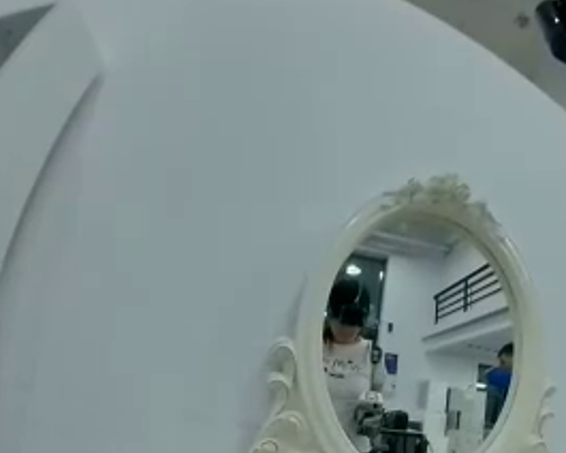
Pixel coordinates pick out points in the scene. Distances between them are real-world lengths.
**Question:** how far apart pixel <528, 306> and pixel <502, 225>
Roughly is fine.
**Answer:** 0.22 meters

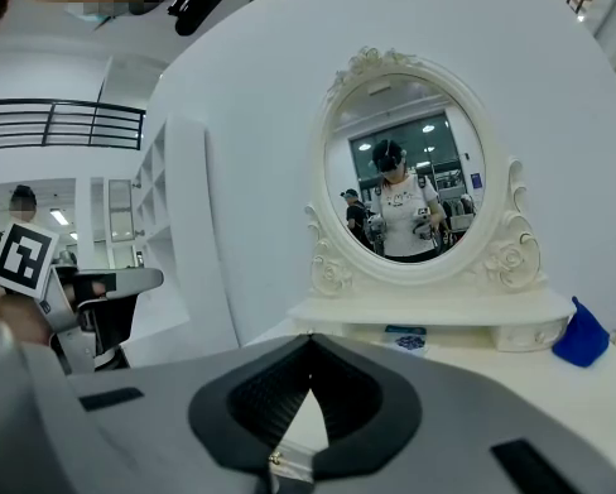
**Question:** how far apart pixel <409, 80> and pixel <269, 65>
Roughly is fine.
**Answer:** 0.67 meters

